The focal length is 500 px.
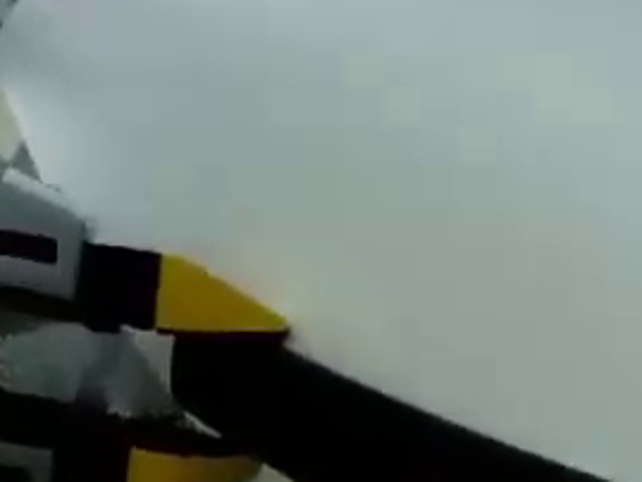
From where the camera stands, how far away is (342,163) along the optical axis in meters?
0.17

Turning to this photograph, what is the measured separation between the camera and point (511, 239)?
12.8 centimetres

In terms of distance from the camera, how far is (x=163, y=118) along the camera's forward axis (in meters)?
0.23

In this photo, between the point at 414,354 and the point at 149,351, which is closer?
the point at 414,354

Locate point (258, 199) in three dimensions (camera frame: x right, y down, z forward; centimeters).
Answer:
(-2.3, -1.5, 18.3)

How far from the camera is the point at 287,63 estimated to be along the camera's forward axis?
0.19 meters

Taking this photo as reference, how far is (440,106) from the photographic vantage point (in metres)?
0.15

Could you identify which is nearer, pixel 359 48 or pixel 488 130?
pixel 488 130

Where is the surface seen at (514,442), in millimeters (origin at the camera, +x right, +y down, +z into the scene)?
(48, 52, 115)

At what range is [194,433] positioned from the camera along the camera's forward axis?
0.488ft

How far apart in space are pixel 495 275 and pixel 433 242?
0.02 m

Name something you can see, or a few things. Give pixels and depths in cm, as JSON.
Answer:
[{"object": "remote control", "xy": [397, 456], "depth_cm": 11.9}]

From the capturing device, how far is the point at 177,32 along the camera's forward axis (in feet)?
0.82

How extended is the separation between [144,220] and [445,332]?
0.15m

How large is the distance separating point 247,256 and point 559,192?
107 mm

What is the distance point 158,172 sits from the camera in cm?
22.3

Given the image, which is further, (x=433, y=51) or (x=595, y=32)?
(x=433, y=51)

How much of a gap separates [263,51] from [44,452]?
0.556 ft
